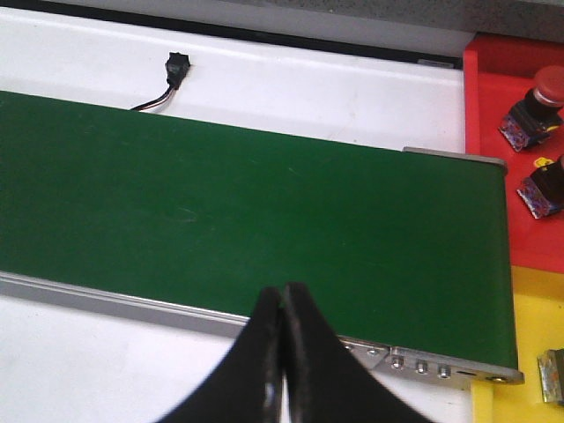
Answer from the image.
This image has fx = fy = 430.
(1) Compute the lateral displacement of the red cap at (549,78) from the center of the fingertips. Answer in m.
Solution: right 0.217 m
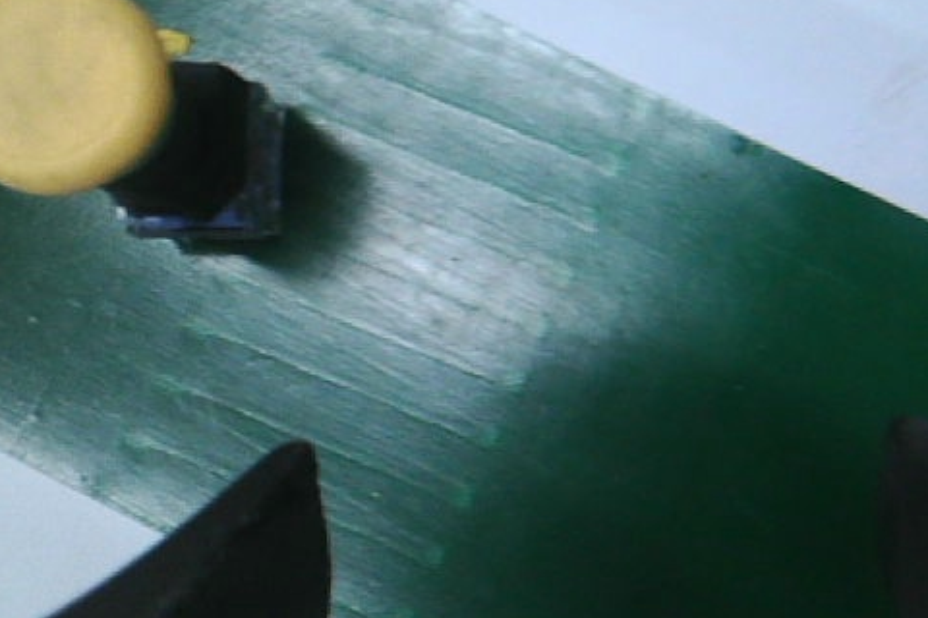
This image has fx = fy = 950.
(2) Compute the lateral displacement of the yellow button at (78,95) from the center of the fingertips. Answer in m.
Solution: left 0.086 m
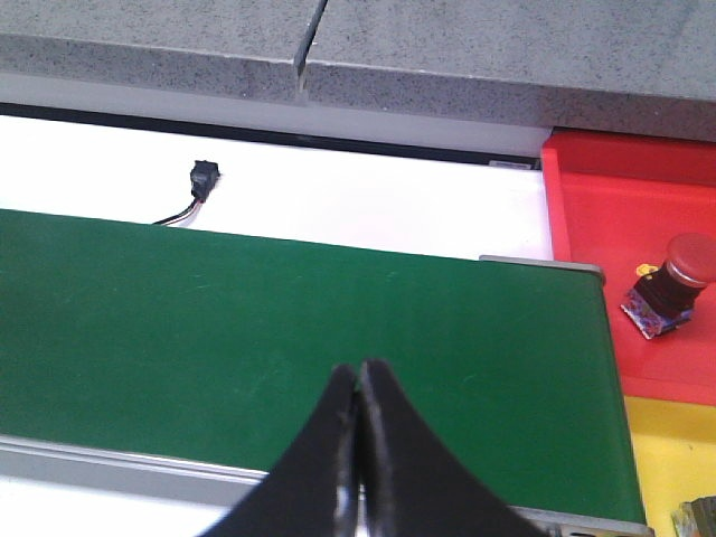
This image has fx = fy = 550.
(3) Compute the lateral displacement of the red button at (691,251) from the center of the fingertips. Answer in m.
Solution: right 0.209 m
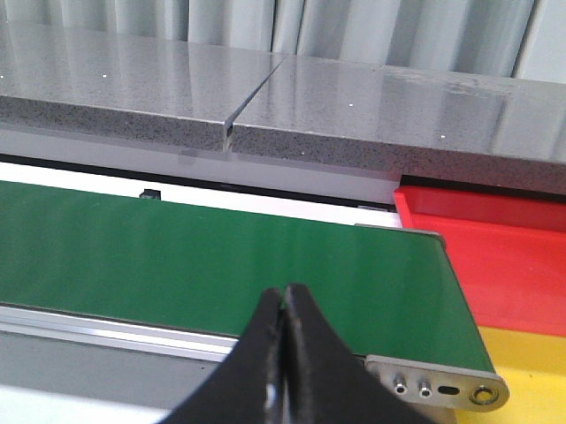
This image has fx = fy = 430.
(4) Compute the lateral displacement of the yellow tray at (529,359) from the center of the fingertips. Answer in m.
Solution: right 0.187 m
